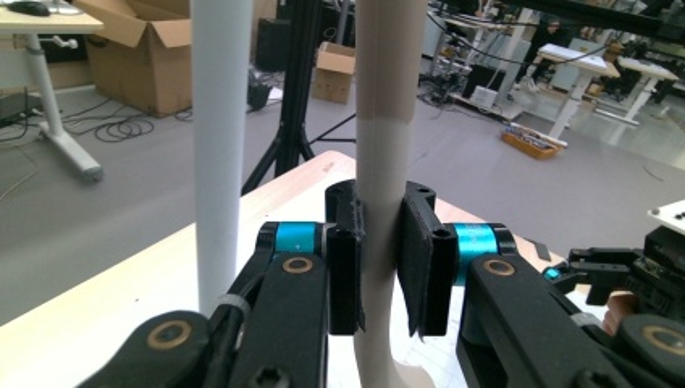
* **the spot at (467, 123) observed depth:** 3.09 m.
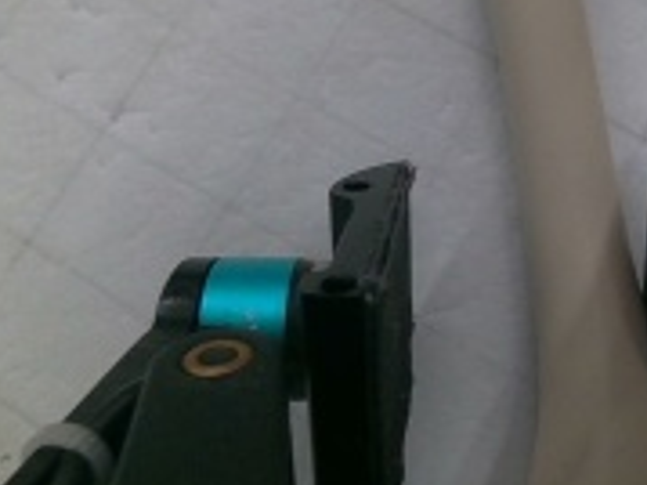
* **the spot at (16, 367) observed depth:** 0.12 m.
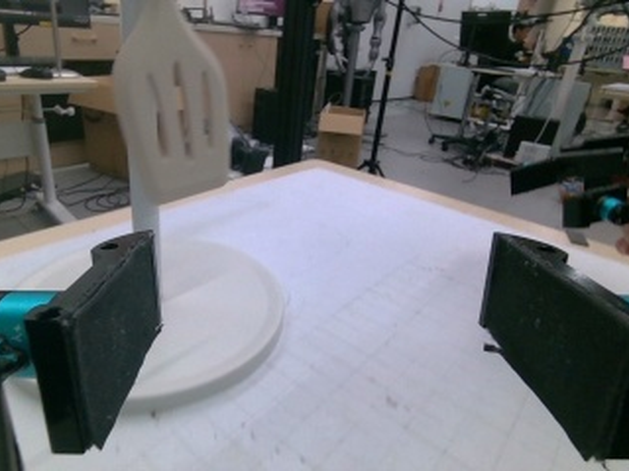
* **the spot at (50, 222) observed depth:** 1.75 m.
